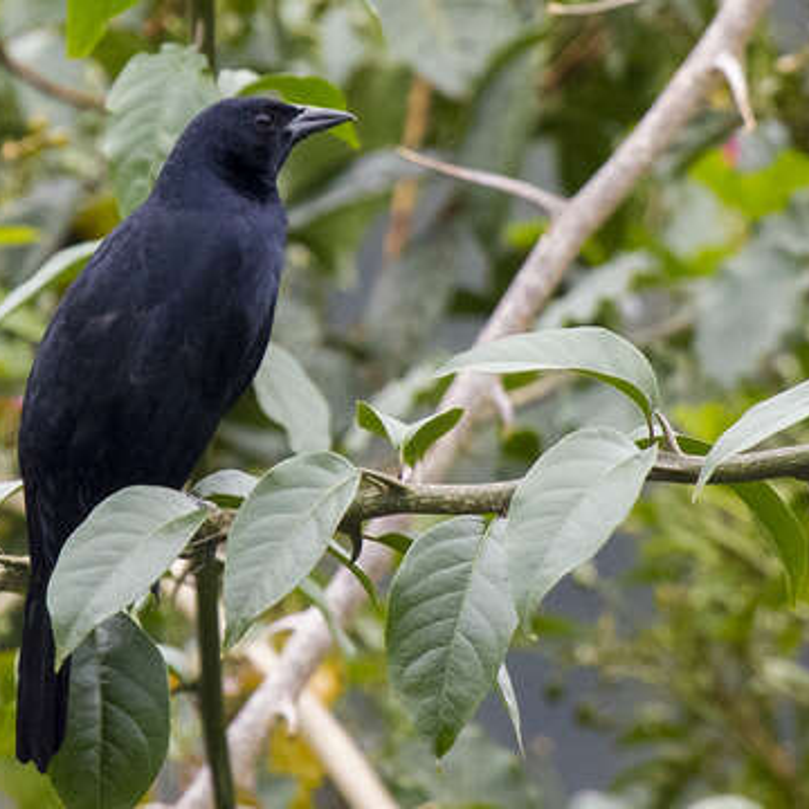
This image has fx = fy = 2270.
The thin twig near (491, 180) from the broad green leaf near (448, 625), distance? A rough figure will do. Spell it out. three hundred fifty-eight millimetres
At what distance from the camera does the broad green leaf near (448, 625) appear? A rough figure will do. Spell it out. six hundred sixty millimetres
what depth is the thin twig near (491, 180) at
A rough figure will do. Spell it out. nine hundred seventy-eight millimetres
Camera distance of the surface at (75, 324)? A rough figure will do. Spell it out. eight hundred nine millimetres
